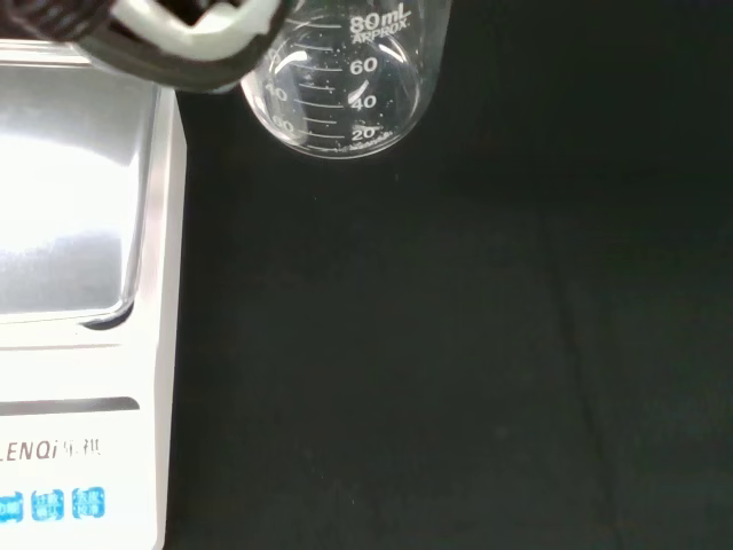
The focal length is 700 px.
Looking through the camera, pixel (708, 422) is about 14.6 in away.
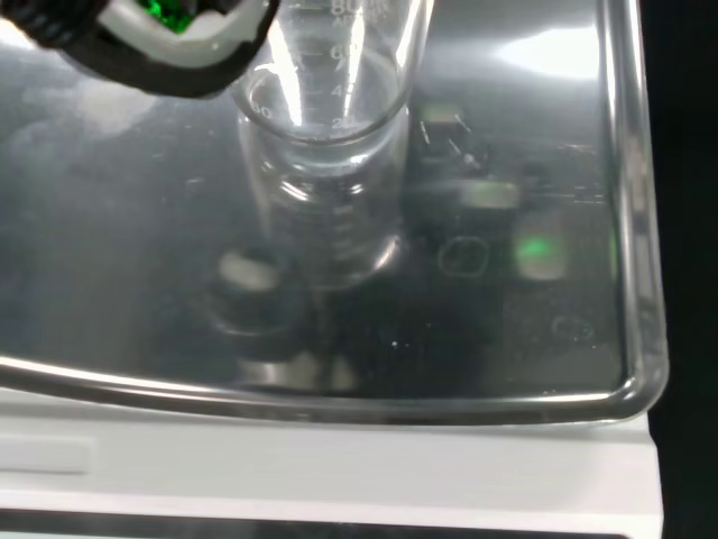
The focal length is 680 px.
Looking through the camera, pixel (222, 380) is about 6.3 in away.
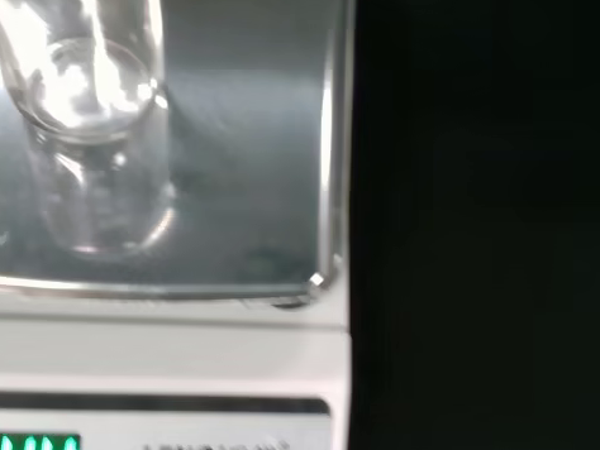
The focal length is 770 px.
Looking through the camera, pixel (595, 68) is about 13.8 in away.
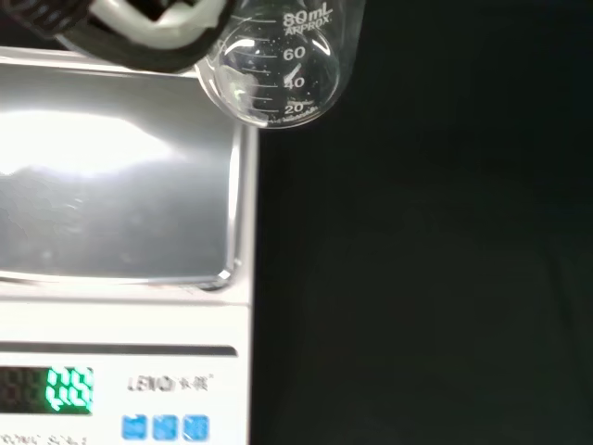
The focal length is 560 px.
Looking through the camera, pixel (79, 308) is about 12.2 in away.
